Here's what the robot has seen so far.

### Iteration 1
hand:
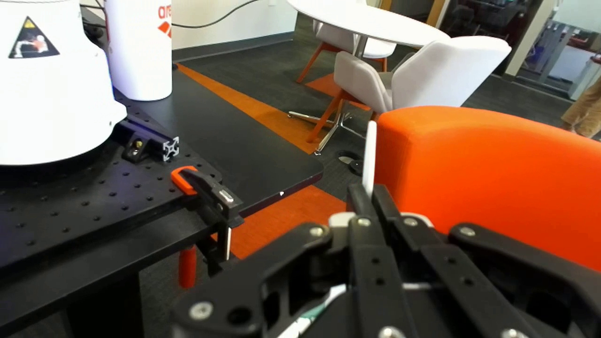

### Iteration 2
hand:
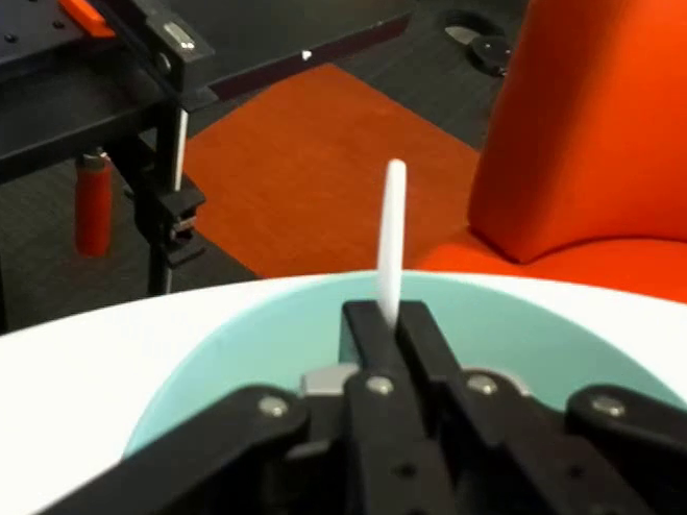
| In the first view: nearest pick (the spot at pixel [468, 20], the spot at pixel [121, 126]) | spot at pixel [121, 126] |
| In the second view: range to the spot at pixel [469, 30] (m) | 1.9 |
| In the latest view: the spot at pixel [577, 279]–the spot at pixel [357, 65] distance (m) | 1.0 |
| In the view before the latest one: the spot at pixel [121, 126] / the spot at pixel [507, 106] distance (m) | 4.0 |
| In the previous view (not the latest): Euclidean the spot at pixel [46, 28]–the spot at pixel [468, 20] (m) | 5.4 |
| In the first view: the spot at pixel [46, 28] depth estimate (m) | 0.3 |
